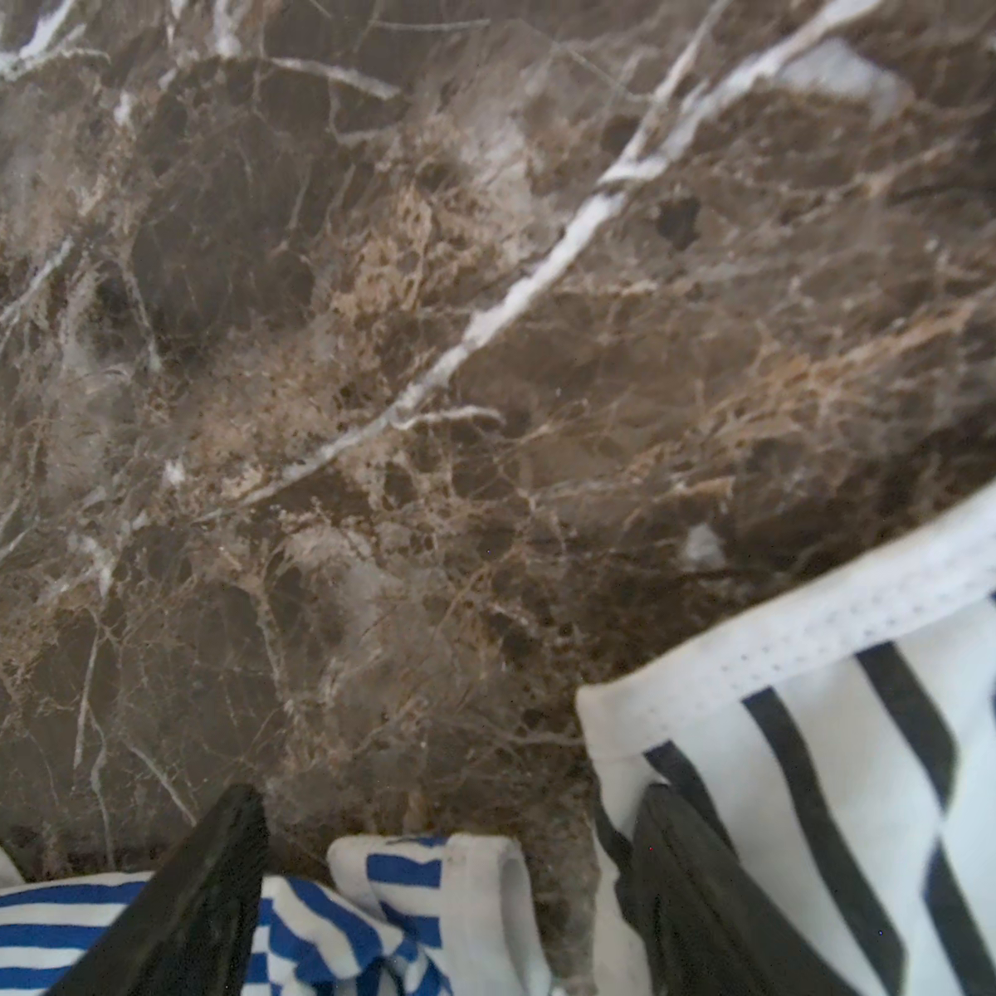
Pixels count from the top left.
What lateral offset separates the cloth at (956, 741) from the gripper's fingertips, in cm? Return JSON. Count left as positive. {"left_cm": -7.1}
